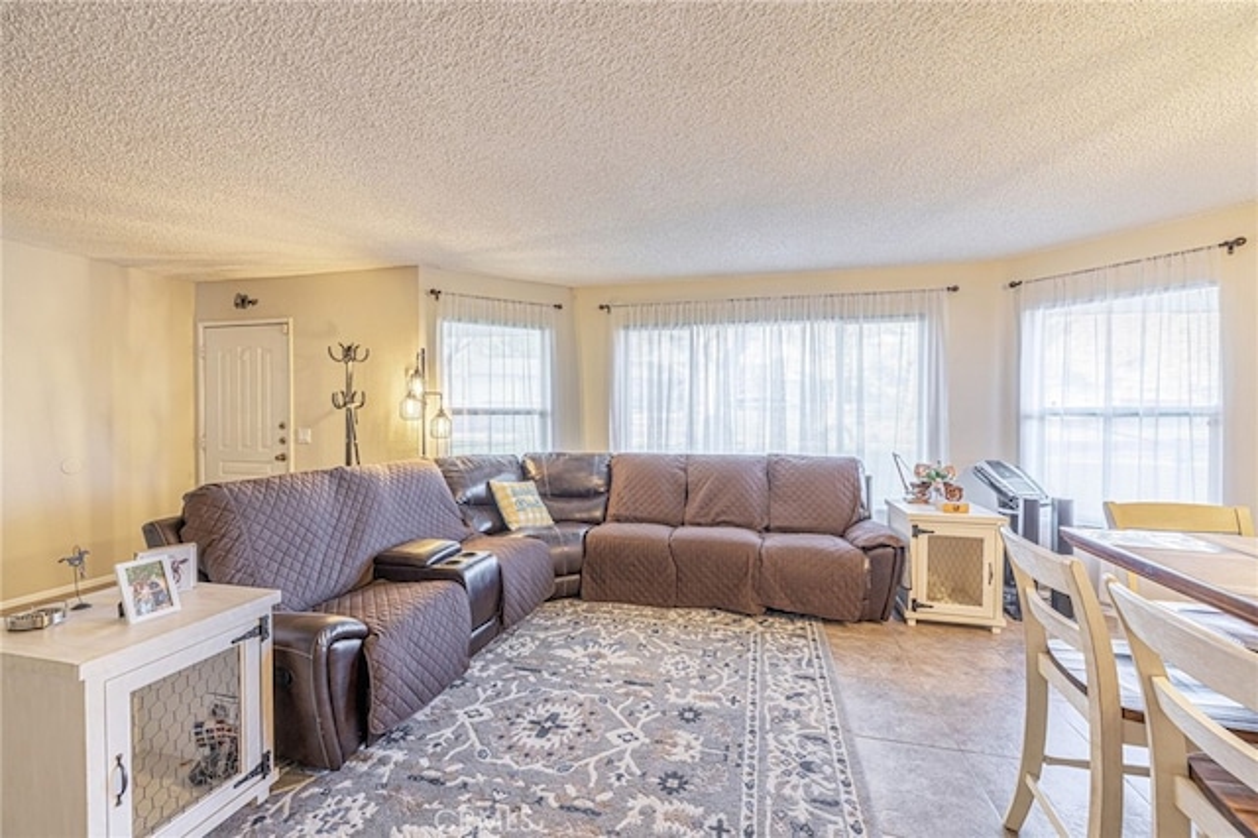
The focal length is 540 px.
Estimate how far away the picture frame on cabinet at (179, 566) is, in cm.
182.5
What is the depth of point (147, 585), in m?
1.60
